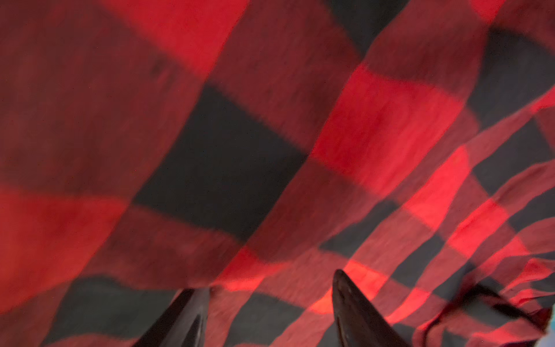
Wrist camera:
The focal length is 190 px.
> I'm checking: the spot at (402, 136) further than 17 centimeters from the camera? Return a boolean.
false
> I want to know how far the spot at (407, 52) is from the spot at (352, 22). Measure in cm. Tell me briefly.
My estimate is 2.7 centimeters.
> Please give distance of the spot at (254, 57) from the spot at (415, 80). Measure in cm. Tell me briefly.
Roughly 6.9 centimeters in a straight line.
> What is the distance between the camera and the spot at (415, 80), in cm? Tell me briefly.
It's 8.2 centimeters away.
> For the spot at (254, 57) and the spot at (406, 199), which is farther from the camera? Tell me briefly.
the spot at (406, 199)
